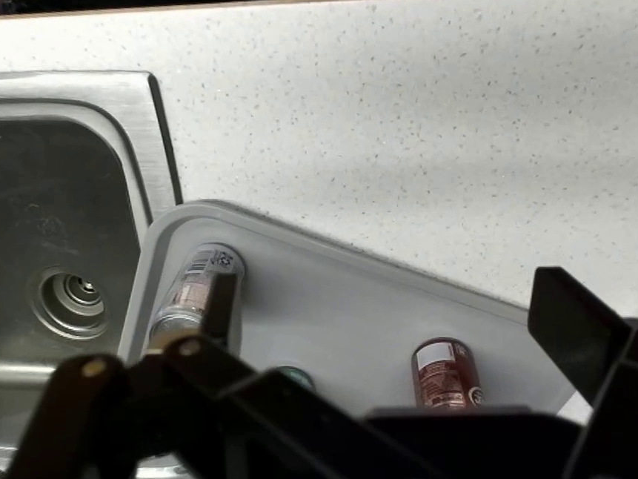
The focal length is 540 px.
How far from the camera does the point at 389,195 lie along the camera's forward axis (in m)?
0.450

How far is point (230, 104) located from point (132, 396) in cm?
34.6

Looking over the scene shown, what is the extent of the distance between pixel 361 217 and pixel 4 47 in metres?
0.319

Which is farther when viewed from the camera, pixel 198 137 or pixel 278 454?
pixel 198 137

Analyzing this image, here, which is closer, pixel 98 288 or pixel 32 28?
pixel 32 28

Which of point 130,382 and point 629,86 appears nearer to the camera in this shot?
point 130,382

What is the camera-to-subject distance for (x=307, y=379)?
54.8 centimetres

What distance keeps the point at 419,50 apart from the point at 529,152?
0.117 m

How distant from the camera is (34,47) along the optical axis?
0.409m

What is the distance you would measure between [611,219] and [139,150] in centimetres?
38.7

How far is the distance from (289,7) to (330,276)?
226mm

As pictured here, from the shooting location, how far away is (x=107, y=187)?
1.999 ft

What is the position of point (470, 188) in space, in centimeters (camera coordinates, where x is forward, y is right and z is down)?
(44.2, 12.1, -4.1)

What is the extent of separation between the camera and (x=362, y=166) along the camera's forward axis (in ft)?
1.440

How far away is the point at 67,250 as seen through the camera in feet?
2.162

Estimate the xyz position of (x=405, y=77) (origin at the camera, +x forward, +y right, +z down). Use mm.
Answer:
(403, 64, -120)

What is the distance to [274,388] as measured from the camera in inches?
3.66

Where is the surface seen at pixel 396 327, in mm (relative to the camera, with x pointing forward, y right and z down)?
(510, 71, 82)

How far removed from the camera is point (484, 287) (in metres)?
0.487

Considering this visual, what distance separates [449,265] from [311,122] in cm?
17.3

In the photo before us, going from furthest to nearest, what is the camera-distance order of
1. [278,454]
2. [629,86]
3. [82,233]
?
[82,233] → [629,86] → [278,454]

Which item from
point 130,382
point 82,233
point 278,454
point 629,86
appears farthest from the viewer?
point 82,233

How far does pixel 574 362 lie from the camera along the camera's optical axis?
0.466 feet
